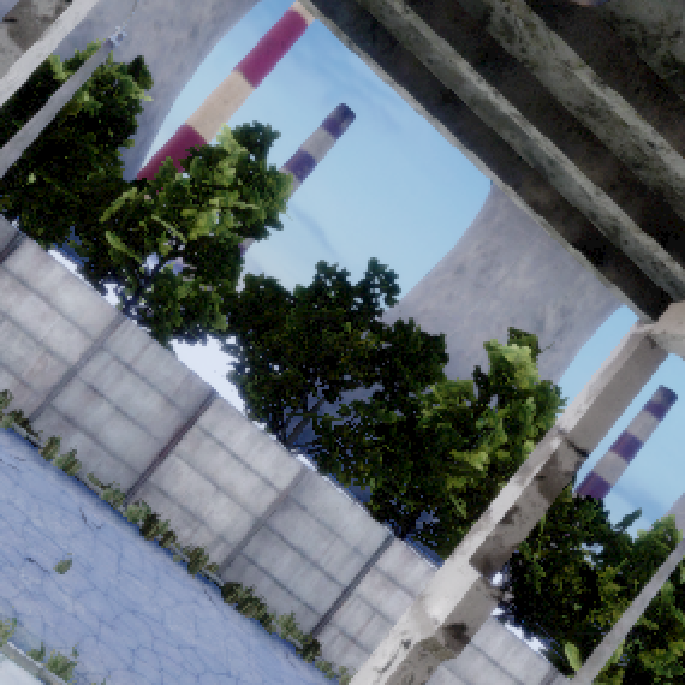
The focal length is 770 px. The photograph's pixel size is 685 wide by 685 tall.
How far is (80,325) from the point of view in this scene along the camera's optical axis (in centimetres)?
1923

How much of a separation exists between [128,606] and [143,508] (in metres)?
5.32

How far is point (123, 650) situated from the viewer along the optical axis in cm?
1268

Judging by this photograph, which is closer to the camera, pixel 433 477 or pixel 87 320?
pixel 87 320

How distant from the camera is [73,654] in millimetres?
10543

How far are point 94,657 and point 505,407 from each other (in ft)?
51.4

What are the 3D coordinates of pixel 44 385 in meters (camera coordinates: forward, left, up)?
(19.13, 7.36, -1.08)

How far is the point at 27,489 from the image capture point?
15.9 meters

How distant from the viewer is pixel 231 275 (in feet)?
77.9

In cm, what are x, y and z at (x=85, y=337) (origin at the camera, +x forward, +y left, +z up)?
(1926, 639, 11)

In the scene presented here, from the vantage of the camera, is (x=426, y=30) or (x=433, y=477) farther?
(x=433, y=477)

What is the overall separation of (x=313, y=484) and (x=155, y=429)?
432cm

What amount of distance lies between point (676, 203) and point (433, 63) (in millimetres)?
2378

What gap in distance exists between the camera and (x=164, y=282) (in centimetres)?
2458

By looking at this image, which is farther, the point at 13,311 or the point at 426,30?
the point at 13,311

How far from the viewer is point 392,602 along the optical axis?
810 inches

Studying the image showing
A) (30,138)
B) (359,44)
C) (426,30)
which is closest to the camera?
(426,30)

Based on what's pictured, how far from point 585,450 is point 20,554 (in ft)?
32.9

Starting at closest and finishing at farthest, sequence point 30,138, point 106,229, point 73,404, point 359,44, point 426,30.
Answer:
point 426,30 → point 359,44 → point 30,138 → point 73,404 → point 106,229

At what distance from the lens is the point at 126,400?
1943cm

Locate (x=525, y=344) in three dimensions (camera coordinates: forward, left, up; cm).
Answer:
(2501, -597, -9)

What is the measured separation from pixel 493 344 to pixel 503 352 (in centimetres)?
90

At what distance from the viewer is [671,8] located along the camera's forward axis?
4.50m
